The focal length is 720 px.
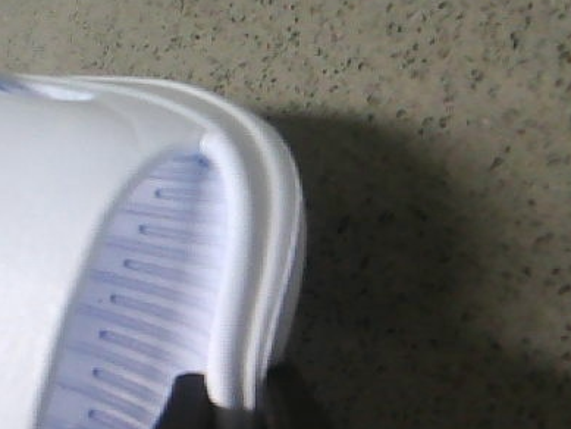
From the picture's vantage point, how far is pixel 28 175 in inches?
5.07

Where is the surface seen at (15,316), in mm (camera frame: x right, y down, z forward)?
(-45, 17, 118)

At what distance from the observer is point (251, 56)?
0.257 meters

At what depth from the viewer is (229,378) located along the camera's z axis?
99 millimetres

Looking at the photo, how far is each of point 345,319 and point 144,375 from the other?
0.078m

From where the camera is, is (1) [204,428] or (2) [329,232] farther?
(2) [329,232]

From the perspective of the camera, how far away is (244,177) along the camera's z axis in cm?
11.6

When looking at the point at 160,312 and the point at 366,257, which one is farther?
the point at 366,257

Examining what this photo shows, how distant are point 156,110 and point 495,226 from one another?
0.086 m

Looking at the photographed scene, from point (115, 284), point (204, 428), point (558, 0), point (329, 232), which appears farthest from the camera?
point (329, 232)

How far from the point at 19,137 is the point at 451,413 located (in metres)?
0.110

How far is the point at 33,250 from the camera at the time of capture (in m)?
0.122

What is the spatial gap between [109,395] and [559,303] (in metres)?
0.096

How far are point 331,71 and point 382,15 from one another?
0.87 inches

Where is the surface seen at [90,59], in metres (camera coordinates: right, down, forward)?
(-0.094, -0.074, 0.341)

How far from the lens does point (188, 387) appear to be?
0.105 m

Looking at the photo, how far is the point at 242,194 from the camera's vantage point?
11.3cm

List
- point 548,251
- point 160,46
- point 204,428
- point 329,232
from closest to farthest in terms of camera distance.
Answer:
point 204,428 → point 548,251 → point 329,232 → point 160,46

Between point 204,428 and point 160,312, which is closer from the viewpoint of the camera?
point 204,428

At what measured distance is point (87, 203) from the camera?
0.126 m

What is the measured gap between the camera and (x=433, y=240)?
0.183 m

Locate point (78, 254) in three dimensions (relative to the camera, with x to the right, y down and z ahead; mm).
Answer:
(-36, 7, 122)

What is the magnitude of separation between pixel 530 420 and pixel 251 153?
0.083 m
